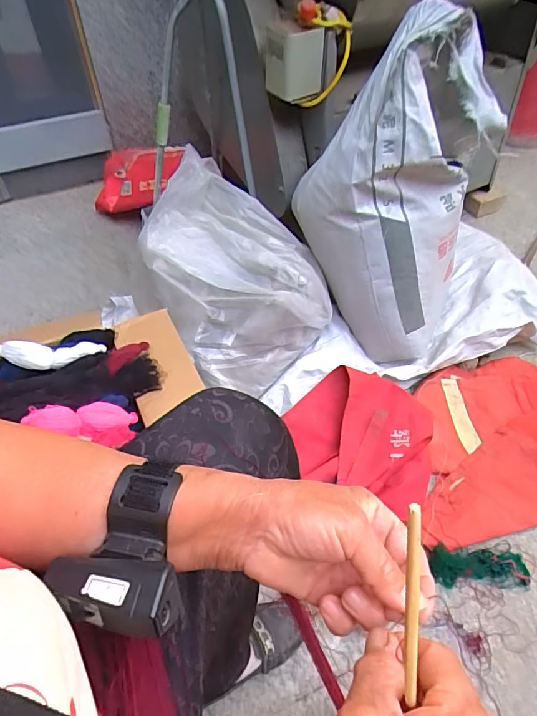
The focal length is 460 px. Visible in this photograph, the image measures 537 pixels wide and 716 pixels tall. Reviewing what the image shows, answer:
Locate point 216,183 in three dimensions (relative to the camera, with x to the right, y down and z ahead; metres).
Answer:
(-0.100, -0.331, 0.906)

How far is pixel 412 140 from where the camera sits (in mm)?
752

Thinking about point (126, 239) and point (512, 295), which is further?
point (126, 239)

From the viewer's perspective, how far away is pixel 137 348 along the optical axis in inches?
28.11

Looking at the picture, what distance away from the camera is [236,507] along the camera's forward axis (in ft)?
0.854

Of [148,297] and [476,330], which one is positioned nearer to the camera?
[476,330]

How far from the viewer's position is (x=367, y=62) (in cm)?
103.2

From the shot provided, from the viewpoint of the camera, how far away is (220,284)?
82.3cm

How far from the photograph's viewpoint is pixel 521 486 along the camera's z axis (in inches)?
32.04

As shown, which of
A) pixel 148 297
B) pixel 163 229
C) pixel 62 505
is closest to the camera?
pixel 62 505

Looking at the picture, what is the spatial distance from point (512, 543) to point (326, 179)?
701 millimetres

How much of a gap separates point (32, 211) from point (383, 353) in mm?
1088

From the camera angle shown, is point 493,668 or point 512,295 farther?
point 512,295

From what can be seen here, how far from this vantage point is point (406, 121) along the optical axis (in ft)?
2.418

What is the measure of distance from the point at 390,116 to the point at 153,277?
47.2cm

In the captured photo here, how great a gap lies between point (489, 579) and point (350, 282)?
0.582 metres

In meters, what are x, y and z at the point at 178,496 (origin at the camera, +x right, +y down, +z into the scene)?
(-0.053, 0.082, 0.265)

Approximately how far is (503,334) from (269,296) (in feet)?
1.681

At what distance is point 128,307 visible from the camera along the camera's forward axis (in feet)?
3.543

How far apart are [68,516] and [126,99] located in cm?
133.0

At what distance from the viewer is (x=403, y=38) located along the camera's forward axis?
76.4 centimetres

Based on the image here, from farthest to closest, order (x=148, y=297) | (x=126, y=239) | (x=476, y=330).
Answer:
(x=126, y=239) → (x=148, y=297) → (x=476, y=330)

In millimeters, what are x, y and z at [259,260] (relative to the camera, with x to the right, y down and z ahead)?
(-16, -175, 854)
